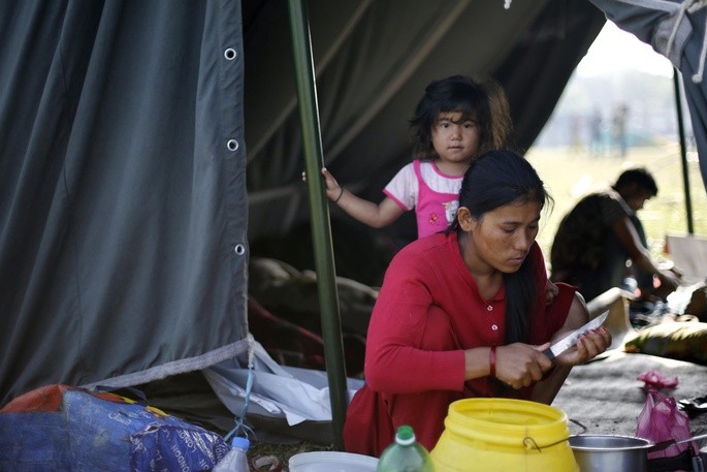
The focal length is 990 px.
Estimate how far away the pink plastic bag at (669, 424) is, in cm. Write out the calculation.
Edges: (653, 389), (653, 459)
Physical span ≈ 22.9 cm
Span in the image = 459 − 389 = 70 px
Distance = focal length × physical span / span in the image = 990 × 22.9 / 70 = 323.9 cm
